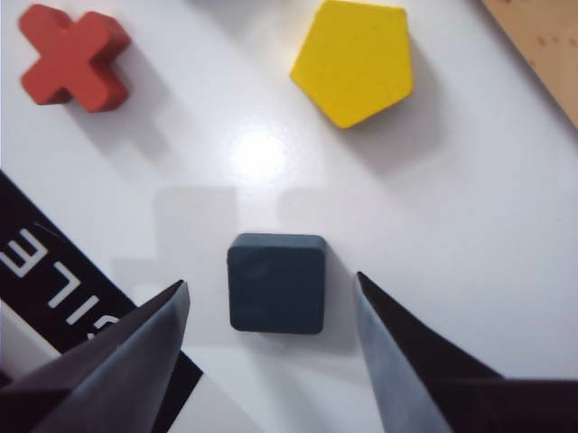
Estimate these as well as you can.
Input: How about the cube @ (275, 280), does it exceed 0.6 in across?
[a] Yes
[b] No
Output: a
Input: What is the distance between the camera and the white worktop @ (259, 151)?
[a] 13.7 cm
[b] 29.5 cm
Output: a
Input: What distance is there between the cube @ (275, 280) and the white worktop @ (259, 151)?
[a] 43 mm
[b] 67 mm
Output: a
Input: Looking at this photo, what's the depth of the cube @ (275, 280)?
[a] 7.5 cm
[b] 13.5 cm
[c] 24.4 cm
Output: b
